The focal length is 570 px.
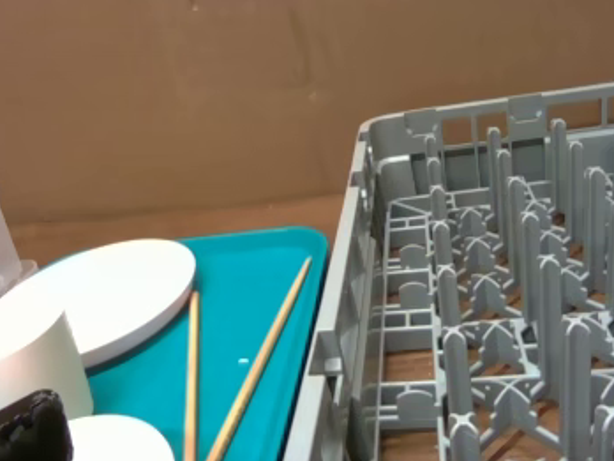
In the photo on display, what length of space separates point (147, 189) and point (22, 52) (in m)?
0.20

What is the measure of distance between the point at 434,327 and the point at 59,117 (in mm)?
522

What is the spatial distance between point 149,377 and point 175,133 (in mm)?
322

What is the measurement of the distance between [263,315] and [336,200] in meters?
0.21

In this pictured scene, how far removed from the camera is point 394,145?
20.63 inches

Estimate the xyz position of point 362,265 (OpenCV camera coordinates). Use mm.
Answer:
(34, 21, 347)

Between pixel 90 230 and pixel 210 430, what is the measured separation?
0.43m

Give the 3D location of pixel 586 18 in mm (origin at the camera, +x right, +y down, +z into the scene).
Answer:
(258, -195, 505)

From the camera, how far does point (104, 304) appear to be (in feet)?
1.70

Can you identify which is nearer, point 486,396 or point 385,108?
point 486,396

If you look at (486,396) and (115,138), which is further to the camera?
(115,138)

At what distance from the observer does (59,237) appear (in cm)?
70.8

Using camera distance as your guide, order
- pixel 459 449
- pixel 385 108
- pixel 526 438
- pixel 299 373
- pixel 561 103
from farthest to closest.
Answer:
pixel 385 108
pixel 561 103
pixel 299 373
pixel 526 438
pixel 459 449

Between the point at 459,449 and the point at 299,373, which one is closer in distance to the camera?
the point at 459,449

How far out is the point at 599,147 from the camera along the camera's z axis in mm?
489

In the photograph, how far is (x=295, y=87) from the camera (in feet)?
1.96

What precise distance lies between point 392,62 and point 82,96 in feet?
1.16

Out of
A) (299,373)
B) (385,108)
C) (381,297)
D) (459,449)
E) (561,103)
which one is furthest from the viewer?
(385,108)

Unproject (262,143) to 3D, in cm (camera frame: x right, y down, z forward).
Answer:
(-4.9, -9.6, 63.7)

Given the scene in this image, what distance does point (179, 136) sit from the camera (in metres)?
0.66

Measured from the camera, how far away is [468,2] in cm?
52.1

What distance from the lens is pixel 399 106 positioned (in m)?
0.58

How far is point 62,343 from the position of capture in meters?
0.35
